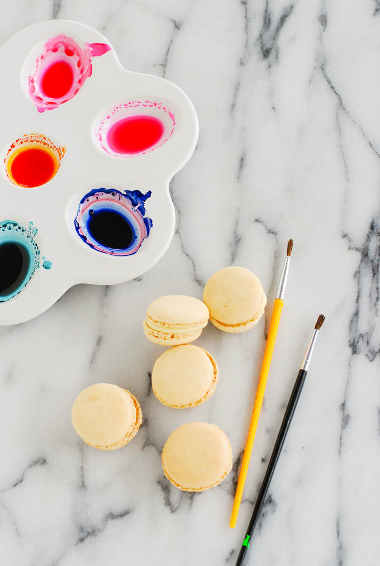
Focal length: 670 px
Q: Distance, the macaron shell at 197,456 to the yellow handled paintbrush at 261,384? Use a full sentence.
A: The distance from the macaron shell at 197,456 to the yellow handled paintbrush at 261,384 is 6.1 cm.
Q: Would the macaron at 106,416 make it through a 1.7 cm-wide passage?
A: No
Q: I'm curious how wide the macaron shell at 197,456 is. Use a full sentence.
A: The macaron shell at 197,456 is roughly 4.2 cm across.
